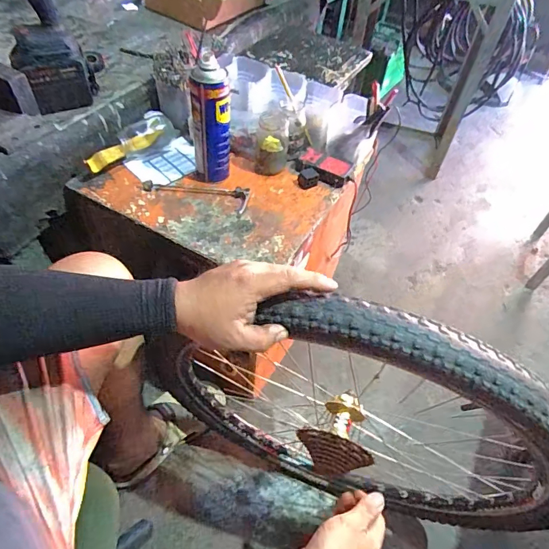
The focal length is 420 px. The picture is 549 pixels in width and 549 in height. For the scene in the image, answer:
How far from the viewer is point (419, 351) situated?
395 millimetres

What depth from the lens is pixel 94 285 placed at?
44.2 centimetres

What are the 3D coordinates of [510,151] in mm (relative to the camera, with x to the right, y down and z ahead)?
(1039, -543, 1843)

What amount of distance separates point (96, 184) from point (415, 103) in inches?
58.74

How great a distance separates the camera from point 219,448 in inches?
37.86

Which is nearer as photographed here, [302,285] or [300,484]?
[302,285]

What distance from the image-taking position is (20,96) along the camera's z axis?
2.338ft

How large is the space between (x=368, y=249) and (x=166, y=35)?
847 mm

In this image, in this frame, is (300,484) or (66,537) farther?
(300,484)

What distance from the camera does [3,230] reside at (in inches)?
28.12

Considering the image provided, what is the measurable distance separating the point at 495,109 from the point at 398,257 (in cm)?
110.1

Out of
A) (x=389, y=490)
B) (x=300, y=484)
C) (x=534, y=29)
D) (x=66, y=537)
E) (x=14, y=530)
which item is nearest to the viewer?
(x=14, y=530)

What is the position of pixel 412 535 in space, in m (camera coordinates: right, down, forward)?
(0.285, 0.539, 0.863)

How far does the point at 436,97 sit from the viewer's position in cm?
181.2

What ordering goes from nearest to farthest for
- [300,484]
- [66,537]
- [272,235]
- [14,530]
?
[14,530] < [66,537] < [272,235] < [300,484]

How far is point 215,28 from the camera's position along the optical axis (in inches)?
42.22

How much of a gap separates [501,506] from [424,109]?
1.612m

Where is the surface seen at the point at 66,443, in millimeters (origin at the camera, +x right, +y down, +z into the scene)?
(-248, 201, 498)

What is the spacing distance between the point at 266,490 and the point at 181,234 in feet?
1.926

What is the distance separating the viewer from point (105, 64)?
92.1 centimetres

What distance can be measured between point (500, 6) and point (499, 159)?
0.698 meters

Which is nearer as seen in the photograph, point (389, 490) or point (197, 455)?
point (389, 490)

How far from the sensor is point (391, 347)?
1.310ft
